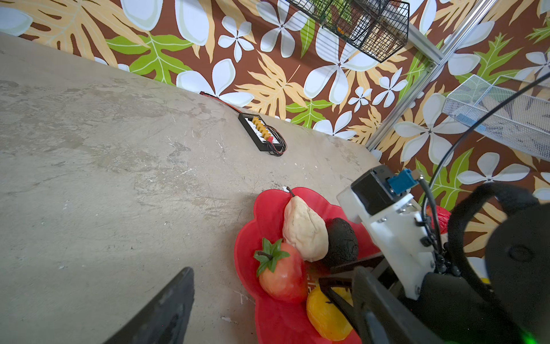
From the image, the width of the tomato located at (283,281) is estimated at 0.058 m.
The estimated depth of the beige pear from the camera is 0.267 m.
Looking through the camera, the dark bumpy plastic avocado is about 0.279 m away.
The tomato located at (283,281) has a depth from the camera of 0.213 m.
